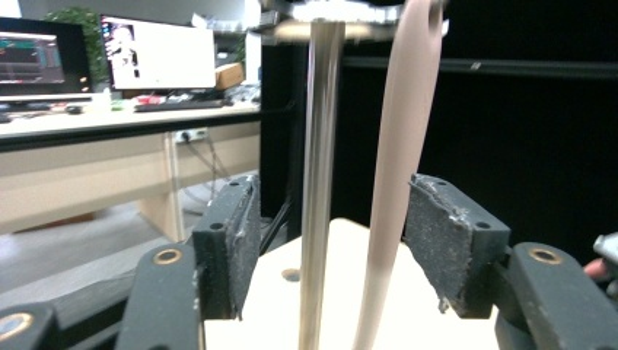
1. how far away is the surface at (40, 200) from the camera in this shot
approx. 1.27 m
2. Distance, the surface at (69, 166) to the surface at (263, 212)?
approx. 0.89 m
3. closest to cam between the surface at (263, 212) and the surface at (69, 166)?
the surface at (69, 166)
4. Depth check: which is nearer the camera, the surface at (238, 75) or the surface at (45, 159)?
the surface at (45, 159)
5. How much extra depth does the surface at (6, 220) have over the surface at (591, 48)?
approx. 0.37 m
